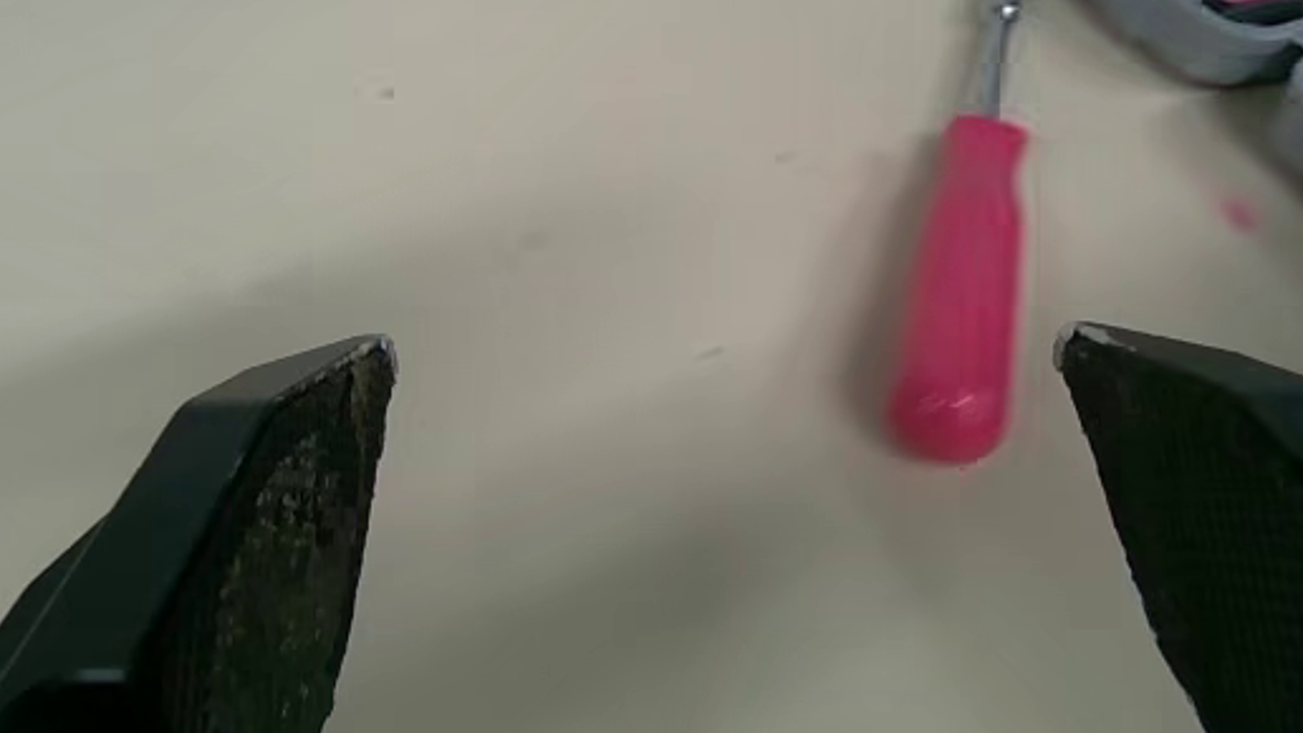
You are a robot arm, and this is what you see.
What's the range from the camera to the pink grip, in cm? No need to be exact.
About 16 centimeters from the camera.
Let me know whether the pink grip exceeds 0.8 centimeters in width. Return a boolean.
true
